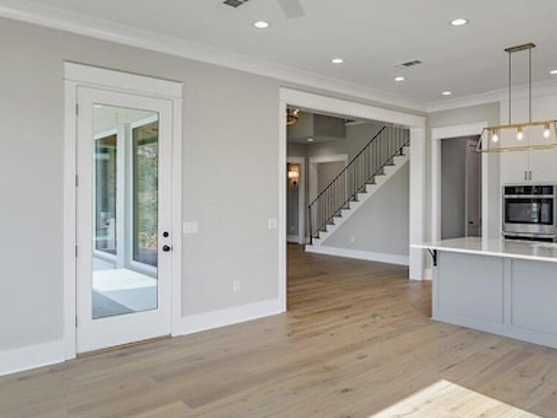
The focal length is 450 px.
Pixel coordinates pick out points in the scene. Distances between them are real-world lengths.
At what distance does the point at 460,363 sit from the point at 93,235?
11.5 ft

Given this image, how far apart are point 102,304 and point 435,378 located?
3.05 metres

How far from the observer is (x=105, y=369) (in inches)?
155

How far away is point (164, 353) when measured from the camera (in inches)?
169

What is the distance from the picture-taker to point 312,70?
566 centimetres

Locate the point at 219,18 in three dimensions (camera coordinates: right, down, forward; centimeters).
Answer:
(-52, -170, 400)

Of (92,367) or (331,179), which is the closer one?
(92,367)

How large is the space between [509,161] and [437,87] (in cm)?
154

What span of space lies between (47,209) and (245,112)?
2.35 m

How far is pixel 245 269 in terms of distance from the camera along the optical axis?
17.6ft

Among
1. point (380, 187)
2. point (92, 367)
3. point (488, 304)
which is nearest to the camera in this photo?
point (92, 367)

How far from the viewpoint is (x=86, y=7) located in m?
3.84

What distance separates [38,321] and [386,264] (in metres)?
6.98

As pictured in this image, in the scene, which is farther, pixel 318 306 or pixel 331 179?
pixel 331 179

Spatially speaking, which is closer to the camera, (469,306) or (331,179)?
(469,306)

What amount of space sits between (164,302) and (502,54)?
451 centimetres

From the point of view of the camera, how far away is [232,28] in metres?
4.24

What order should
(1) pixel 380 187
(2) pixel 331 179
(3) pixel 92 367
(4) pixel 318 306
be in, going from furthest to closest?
(2) pixel 331 179
(1) pixel 380 187
(4) pixel 318 306
(3) pixel 92 367

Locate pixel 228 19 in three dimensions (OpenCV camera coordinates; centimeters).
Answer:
(-44, -170, 403)

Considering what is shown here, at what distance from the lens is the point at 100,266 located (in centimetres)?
433

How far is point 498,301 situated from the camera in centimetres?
467

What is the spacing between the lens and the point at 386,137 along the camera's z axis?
34.9ft

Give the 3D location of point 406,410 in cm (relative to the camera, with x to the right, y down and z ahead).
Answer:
(89, 139, 313)
